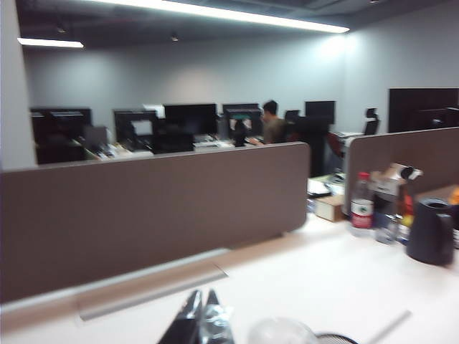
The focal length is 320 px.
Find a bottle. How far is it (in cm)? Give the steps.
Pixel: (362, 195)
Edges: (362, 172), (362, 235)
Size in pixels = 235 - 172 = 63 px
True size ≈ 22.8 cm
Distance = focal length * true size / size in pixels = 320 * 22.8 / 63 = 115.8 cm
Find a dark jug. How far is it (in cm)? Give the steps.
Pixel: (431, 243)
Edges: (430, 198), (430, 264)
Size in pixels = 264 - 198 = 66 px
True size ≈ 19.6 cm
Distance = focal length * true size / size in pixels = 320 * 19.6 / 66 = 95.0 cm
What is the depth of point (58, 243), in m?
0.803
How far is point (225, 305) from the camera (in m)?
0.782
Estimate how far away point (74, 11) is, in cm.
500.3
